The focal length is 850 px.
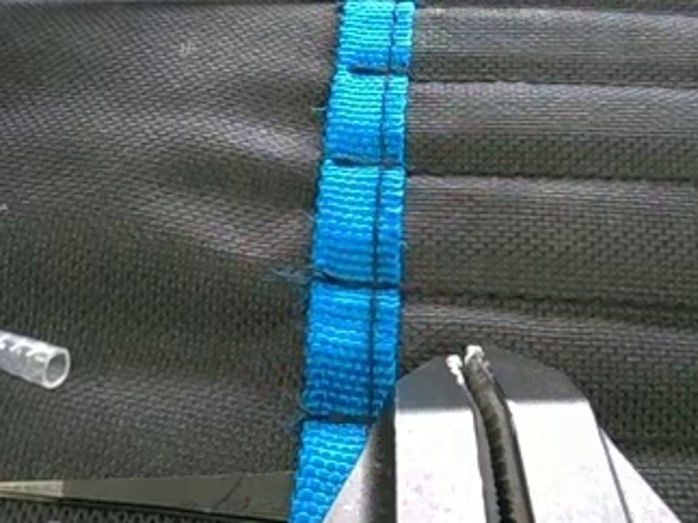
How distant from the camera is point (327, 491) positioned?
0.098 metres

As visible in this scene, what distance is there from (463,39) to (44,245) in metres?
0.072

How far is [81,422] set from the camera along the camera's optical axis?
0.106m

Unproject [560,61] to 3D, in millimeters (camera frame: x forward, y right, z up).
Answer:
(136, 34, 32)

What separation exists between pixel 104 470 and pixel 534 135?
75 millimetres

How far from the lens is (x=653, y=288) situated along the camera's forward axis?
0.110 metres

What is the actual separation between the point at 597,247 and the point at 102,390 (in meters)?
0.068

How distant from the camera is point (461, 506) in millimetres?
66

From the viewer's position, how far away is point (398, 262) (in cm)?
11.3

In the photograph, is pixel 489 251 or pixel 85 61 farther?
pixel 85 61

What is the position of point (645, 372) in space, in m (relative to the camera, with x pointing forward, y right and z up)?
(0.105, 0.037, -0.014)

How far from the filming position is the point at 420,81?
133 mm

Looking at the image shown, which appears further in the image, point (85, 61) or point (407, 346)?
point (85, 61)

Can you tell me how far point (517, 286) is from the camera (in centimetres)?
11.1

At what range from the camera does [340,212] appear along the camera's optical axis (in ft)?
0.387

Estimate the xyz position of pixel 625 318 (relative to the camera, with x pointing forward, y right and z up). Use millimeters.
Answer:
(109, 36, -7)

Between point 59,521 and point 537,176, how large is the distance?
0.078 m

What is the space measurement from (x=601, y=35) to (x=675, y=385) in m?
0.064

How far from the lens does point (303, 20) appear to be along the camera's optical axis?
0.146 metres

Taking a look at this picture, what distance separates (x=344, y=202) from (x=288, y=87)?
27 mm

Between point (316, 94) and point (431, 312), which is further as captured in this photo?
point (316, 94)
